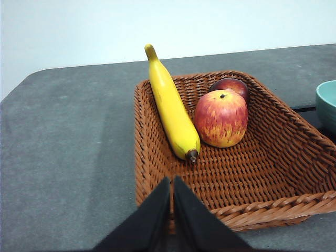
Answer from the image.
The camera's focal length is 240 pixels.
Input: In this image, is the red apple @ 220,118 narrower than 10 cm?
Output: Yep
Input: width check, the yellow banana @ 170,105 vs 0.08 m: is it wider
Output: Nope
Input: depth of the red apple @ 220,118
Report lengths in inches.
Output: Approx. 11.5 in
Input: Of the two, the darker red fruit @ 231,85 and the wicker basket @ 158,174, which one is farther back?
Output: The darker red fruit
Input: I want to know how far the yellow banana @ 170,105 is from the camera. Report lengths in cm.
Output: Approx. 33.4 cm
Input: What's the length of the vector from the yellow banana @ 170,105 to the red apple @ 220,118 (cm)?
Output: Approx. 7.7 cm
